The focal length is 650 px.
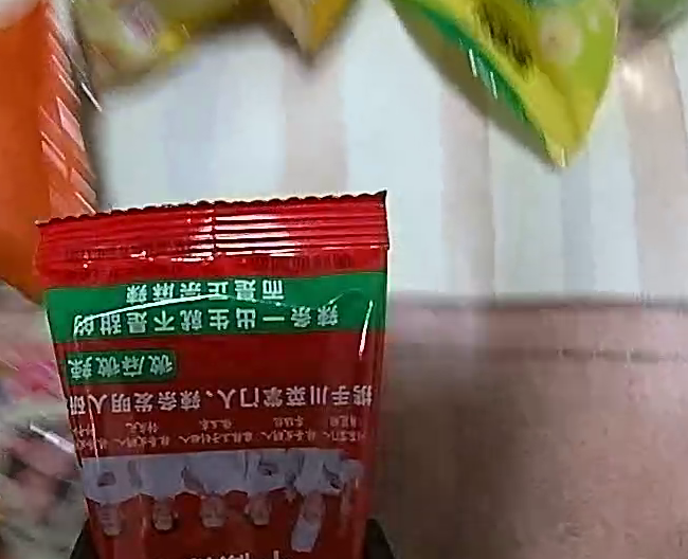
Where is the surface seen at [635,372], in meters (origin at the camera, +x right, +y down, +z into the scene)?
(0.069, 0.019, 0.142)

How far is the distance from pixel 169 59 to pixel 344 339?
110mm

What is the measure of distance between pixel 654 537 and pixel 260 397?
0.108 meters

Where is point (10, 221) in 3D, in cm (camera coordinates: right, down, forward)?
(-8.2, -1.6, 14.7)

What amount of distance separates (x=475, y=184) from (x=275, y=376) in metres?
0.084

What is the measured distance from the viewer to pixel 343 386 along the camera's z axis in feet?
0.294

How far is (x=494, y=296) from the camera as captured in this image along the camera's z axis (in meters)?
0.148

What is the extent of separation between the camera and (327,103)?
0.518 ft

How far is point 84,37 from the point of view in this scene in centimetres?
15.9

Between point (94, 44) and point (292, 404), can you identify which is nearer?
point (292, 404)

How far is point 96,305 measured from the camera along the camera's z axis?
3.20 inches

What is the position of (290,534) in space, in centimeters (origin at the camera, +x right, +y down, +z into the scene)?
(-0.7, 3.7, 9.1)

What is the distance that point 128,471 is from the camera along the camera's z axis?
0.086m

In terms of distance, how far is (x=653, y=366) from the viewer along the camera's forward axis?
141 mm

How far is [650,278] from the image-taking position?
143mm

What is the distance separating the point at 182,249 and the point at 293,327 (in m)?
0.018

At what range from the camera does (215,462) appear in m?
0.088

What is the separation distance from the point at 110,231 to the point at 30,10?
0.117m

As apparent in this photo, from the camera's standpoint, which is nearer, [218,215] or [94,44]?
[218,215]

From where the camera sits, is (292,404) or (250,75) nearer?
(292,404)

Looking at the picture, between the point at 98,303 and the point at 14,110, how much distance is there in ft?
0.334
